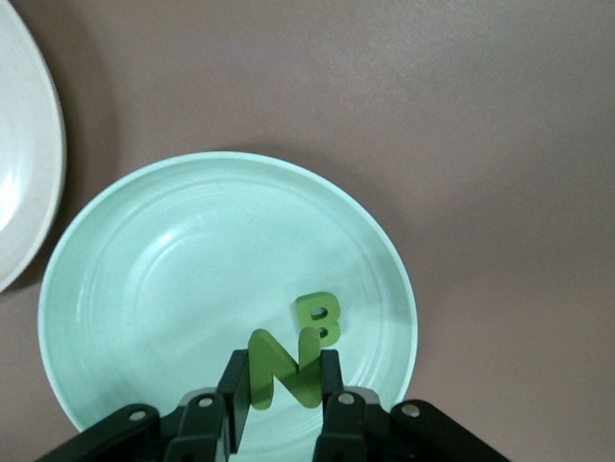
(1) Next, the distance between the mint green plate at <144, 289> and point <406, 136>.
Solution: roughly 17.2 cm
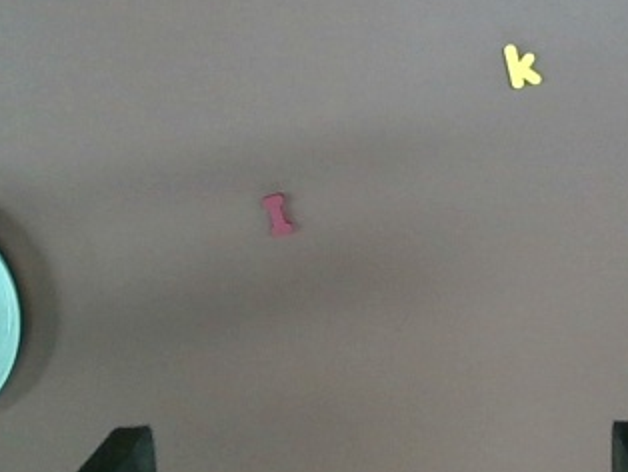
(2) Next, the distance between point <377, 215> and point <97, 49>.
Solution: roughly 24.8 cm
